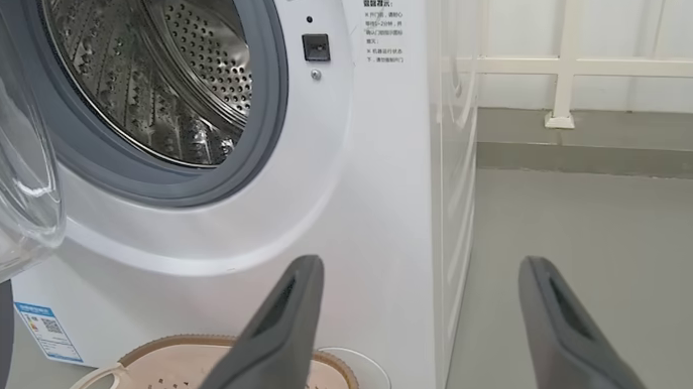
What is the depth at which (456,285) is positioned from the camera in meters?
0.634

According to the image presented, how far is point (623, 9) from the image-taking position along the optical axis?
41.29 inches

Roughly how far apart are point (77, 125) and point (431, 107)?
1.314 ft

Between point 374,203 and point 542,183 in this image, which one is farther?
point 542,183

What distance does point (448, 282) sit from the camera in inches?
21.30

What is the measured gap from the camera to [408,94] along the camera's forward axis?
0.380m

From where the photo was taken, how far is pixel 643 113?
1202mm

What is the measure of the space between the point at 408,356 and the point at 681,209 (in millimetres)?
737

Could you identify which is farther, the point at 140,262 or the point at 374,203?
the point at 140,262

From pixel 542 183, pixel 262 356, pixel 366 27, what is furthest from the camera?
pixel 542 183

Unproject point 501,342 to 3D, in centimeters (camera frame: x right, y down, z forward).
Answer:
(21.4, 20.7, 67.9)

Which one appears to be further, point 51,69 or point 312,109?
point 51,69

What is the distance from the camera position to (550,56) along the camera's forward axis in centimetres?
109.7

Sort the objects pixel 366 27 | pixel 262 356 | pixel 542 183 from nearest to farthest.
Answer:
pixel 262 356, pixel 366 27, pixel 542 183

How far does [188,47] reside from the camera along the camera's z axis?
2.524 feet

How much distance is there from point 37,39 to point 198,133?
0.257 meters

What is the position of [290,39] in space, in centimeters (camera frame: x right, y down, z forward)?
(-4.6, -12.5, 40.8)

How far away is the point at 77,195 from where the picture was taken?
576 millimetres

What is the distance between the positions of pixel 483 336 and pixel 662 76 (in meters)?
0.797

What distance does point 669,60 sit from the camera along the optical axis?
1041mm

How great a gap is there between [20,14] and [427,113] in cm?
42.1

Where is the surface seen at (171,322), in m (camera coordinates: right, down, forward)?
(-0.208, 0.154, 0.618)

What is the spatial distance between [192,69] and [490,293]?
582 millimetres
